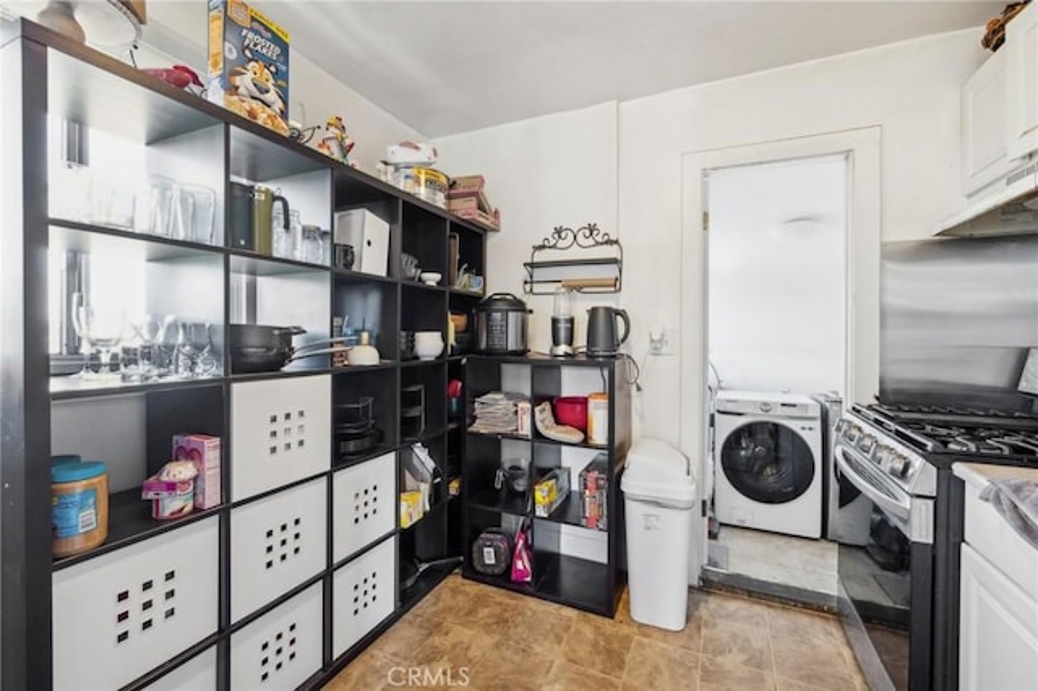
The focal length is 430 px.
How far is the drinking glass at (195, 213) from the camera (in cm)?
125.8
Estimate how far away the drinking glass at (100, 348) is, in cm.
117.1
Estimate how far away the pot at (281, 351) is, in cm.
136.6
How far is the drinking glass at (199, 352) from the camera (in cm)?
127.7
